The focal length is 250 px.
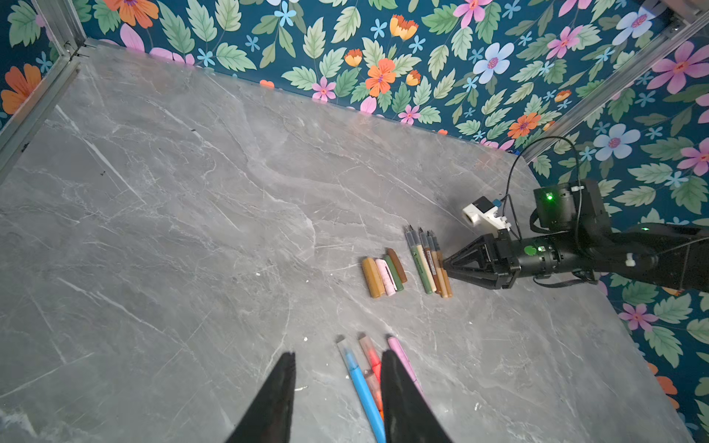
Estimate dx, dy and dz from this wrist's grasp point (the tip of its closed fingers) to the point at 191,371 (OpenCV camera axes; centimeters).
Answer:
(-16.2, 10.0, 17.7)

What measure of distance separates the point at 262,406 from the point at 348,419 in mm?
291

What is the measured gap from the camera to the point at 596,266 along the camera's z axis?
32.8 centimetres

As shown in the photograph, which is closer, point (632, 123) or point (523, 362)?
point (523, 362)

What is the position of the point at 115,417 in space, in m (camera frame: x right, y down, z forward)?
(-0.215, 0.173, 0.237)

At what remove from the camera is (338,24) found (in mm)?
499

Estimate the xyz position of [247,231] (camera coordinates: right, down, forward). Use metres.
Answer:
(-0.138, 0.010, 0.370)

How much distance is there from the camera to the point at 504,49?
0.572 metres

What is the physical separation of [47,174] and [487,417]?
67.3cm

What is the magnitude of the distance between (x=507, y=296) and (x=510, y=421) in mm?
199

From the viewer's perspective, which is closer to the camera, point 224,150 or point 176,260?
point 176,260

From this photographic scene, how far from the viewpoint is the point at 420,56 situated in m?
0.564

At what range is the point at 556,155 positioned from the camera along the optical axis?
30.51 inches

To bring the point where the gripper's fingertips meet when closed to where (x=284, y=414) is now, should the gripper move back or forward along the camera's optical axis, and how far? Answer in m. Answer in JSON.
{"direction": "back", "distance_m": 0.019}

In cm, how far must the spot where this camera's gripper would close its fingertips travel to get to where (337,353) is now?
26.0

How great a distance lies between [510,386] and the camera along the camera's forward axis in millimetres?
392

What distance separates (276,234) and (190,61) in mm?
416

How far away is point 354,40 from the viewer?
0.522 meters

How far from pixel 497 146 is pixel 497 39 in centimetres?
33.8

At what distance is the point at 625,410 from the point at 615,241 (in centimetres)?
36.4

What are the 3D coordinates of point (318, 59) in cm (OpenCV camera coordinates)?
(-4.7, -34.0, 54.4)

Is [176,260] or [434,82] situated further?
[434,82]

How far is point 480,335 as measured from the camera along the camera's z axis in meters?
0.419

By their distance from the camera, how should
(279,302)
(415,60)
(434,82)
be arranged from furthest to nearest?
(434,82) → (415,60) → (279,302)

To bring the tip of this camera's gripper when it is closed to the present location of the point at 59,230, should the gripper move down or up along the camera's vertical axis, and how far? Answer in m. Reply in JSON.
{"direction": "up", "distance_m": 0.044}

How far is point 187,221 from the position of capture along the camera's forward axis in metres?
0.348

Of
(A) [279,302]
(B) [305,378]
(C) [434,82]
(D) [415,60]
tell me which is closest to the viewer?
(B) [305,378]
